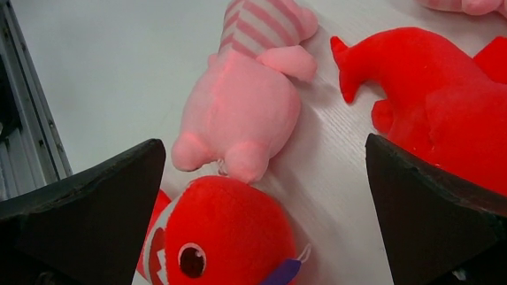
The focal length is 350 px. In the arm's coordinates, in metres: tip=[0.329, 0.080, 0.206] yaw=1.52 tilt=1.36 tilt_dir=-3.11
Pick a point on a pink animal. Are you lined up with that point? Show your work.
Pink animal: pixel (248, 97)
Spot straight below the gripper: (344, 210)
Gap right in the picture ≈ -0.061 m
Gap up in the picture ≈ 0.087 m
Picture right, in the arm's axes = (cos(yaw), sin(yaw)) = (cos(1.52), sin(1.52)) = (0.051, 0.999)
Picture up, in the arm's axes = (-sin(yaw), cos(yaw)) = (-0.999, 0.051)
Move = gap right · picture right + gap up · picture up = -0.061 · (0.051, 0.999) + 0.087 · (-0.999, 0.051) = (-0.090, -0.057) m
Goal = tip + move = (0.329, 0.080) + (-0.090, -0.057) = (0.239, 0.023) m
Length of the move = √((-0.090)² + (-0.057)²) = 0.107 m
Lined up (within 0.02 m)? 0.107 ≥ 0.02, so no
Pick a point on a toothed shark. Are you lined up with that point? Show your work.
Toothed shark: pixel (226, 239)
Spot straight below the gripper: (344, 210)
Gap right in the picture ≈ -0.066 m
Gap up in the picture ≈ -0.027 m
Picture right, in the arm's axes = (cos(yaw), sin(yaw)) = (cos(1.52), sin(1.52)) = (0.051, 0.999)
Picture up, in the arm's axes = (-sin(yaw), cos(yaw)) = (-0.999, 0.051)
Move = gap right · picture right + gap up · picture up = -0.066 · (0.051, 0.999) + (-0.027) · (-0.999, 0.051) = (0.024, -0.067) m
Goal = tip + move = (0.329, 0.080) + (0.024, -0.067) = (0.353, 0.013) m
Length of the move = √(0.024² + (-0.067)²) = 0.071 m
Lined up (within 0.02 m)? 0.071 ≥ 0.02, so no
